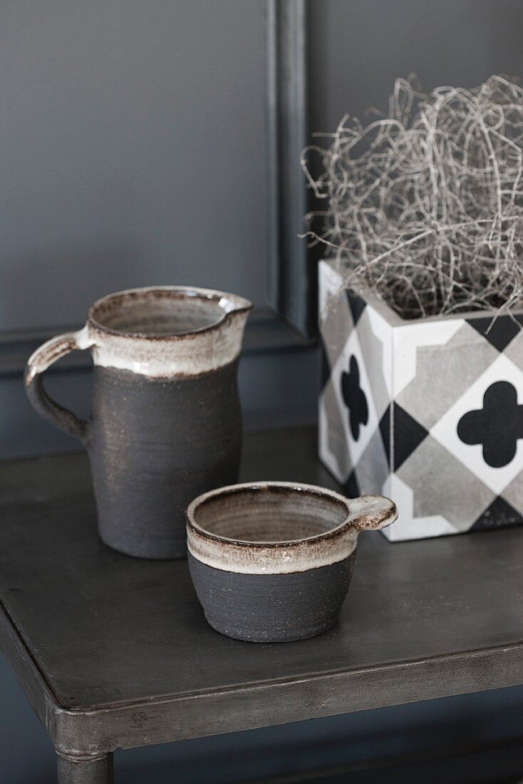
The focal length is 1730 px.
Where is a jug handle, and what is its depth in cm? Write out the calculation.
Position in the image: (39, 390)
Edges: (53, 338), (59, 429)
Span in the image = sqrt((59 - 53)^2 + (429 - 338)^2) = 91 px
Actual span ≈ 6.0 cm
Distance = focal length * actual span / span in the image = 1730 * 6.0 / 91 = 114.1 cm
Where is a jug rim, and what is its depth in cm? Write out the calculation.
Position in the image: (173, 293)
Edges: (87, 313), (251, 304)
Span in the image = sqrt((251 - 87)^2 + (313 - 304)^2) = 164 px
Actual span ≈ 11.2 cm
Distance = focal length * actual span / span in the image = 1730 * 11.2 / 164 = 118.1 cm
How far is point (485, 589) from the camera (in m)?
1.096
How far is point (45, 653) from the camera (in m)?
1.033
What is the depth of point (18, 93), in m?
1.246
